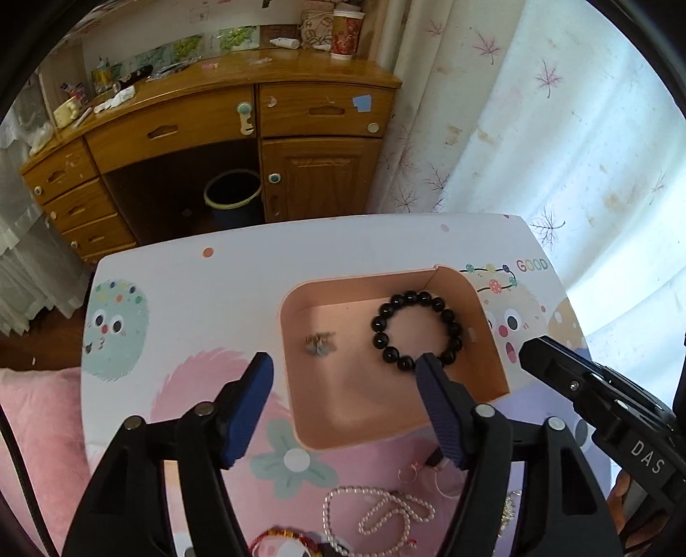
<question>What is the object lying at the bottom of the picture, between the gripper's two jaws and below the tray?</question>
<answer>It is a string of pearl-like white beads.</answer>
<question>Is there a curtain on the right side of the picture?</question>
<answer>Yes, a pale curtain hangs on the right side.</answer>
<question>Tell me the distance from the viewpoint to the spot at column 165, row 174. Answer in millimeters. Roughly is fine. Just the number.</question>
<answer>851</answer>
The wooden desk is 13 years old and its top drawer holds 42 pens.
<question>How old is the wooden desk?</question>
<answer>13 years</answer>
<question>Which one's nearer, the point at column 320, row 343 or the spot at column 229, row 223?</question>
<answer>point at column 320, row 343</answer>
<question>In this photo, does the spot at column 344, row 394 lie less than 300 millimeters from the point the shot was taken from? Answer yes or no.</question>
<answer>yes</answer>
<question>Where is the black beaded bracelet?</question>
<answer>In the pinkish-orange tray</answer>
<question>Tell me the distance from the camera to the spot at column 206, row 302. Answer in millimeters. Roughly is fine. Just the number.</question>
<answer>234</answer>
